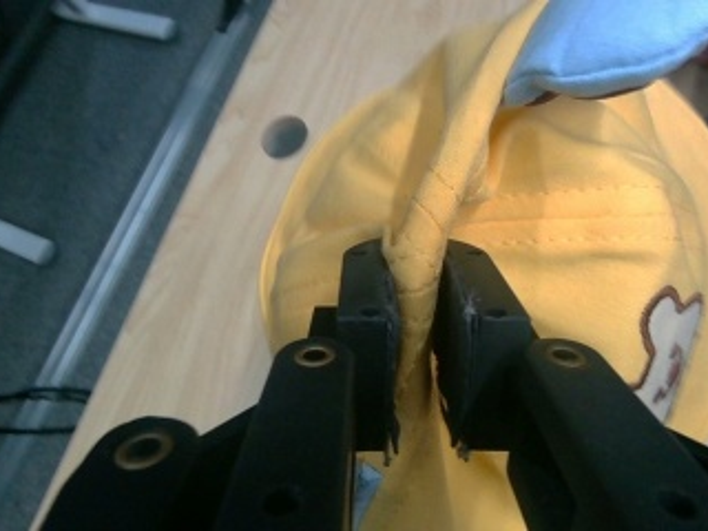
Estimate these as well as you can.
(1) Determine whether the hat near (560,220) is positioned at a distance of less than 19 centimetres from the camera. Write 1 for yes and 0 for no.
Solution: 1
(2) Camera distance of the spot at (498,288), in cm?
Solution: 8.8 centimetres
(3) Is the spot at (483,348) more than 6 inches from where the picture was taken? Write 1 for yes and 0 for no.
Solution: 0
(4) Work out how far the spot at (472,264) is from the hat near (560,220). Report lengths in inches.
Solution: 2.5 inches
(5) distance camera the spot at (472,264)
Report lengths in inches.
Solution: 3.9 inches
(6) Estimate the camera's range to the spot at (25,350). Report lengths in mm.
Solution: 1250 millimetres
